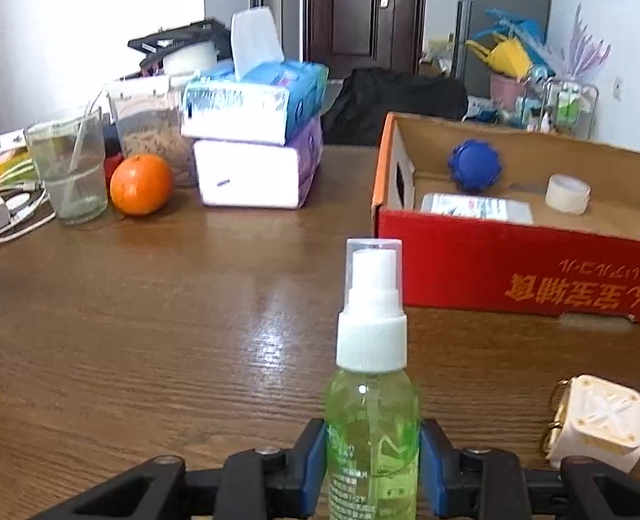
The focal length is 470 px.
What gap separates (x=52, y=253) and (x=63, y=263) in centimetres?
3.1

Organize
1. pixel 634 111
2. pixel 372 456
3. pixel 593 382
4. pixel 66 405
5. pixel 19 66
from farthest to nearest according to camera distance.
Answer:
pixel 19 66 > pixel 634 111 > pixel 66 405 > pixel 593 382 > pixel 372 456

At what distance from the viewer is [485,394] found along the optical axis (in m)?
0.237

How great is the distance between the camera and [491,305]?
0.958ft

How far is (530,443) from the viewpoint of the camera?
206 millimetres

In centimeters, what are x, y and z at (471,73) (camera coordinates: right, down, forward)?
(91.6, -120.5, 268.0)

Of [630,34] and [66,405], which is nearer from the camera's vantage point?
[66,405]

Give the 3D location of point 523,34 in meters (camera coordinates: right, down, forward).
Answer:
(1.003, -1.207, 2.051)

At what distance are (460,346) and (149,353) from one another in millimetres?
193

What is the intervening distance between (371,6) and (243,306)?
4.536 m

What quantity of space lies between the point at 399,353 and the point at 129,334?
22.4 centimetres

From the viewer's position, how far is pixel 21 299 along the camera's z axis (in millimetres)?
332

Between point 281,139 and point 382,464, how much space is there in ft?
1.054

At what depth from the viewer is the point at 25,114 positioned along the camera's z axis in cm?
279.6

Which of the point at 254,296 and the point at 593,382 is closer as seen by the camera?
the point at 593,382

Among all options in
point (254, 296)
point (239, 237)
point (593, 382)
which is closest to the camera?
point (593, 382)

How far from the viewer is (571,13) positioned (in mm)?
1960

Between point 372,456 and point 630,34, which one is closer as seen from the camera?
point 372,456

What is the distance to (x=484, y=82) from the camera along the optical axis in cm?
264.7

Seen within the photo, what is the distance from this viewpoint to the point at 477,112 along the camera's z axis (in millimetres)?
2606

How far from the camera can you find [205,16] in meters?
2.368

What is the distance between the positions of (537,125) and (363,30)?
2.924 meters

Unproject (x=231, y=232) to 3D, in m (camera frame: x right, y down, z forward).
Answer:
(-0.076, -0.025, 0.397)
